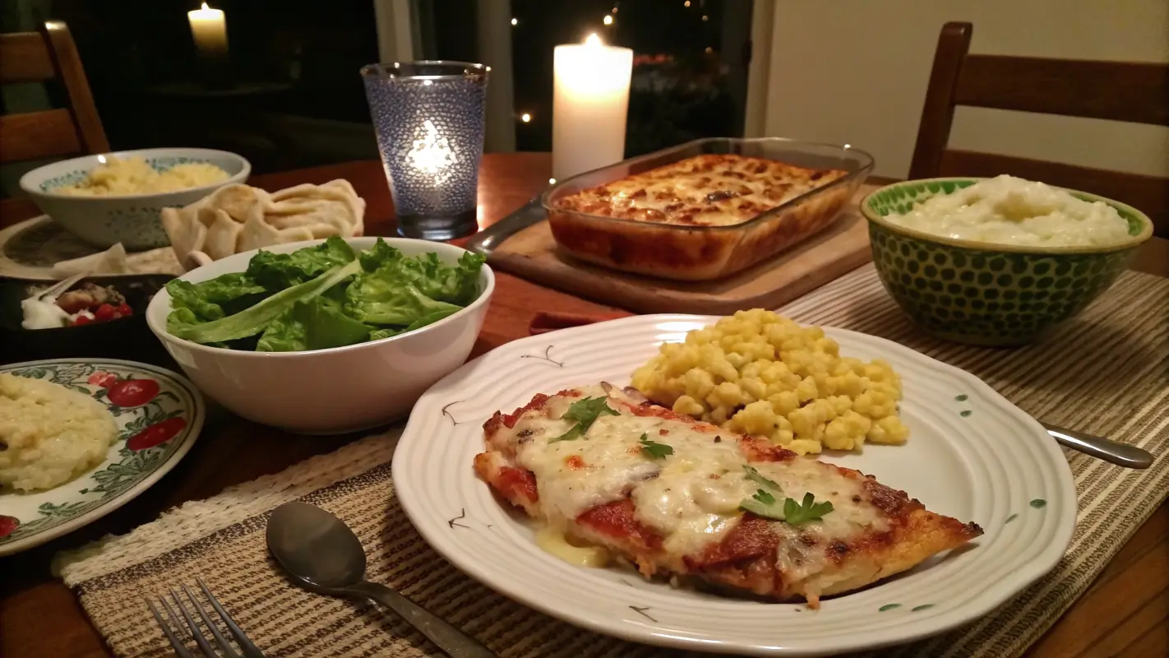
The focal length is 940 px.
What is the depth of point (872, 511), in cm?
40.9
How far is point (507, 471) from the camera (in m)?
0.443
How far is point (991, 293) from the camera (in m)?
0.581
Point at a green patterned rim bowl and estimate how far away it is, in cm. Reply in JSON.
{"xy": [989, 271], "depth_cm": 57.6}
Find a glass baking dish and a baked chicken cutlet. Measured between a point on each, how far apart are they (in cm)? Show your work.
Glass baking dish: at (705, 240), depth ≈ 67.2 cm
Baked chicken cutlet: at (703, 497), depth ≈ 40.8 cm
Gap across the image ≈ 14.1 cm
Depth gap = 67.2 - 40.8 = 26.4 cm
Straight-line distance = sqrt(gap across the image^2 + depth gap^2) = sqrt(14.1^2 + 26.4^2) = 29.9 cm
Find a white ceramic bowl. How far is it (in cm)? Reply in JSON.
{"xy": [329, 371], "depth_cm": 45.3}
